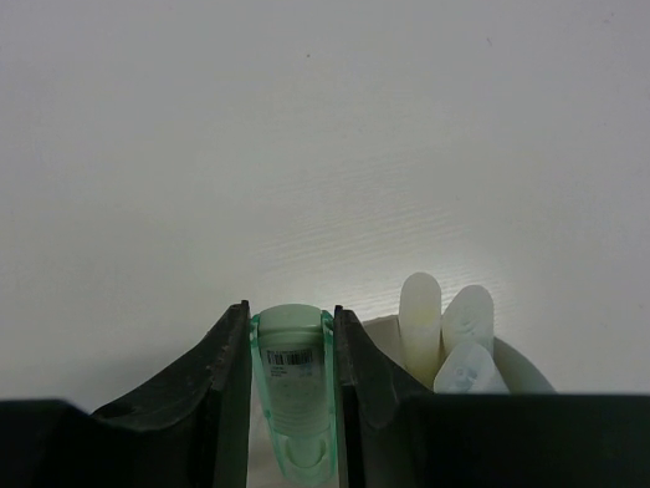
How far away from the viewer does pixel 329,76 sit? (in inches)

13.0 inches

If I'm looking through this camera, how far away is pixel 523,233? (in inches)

12.8 inches

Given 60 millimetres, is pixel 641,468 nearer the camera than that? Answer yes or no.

Yes

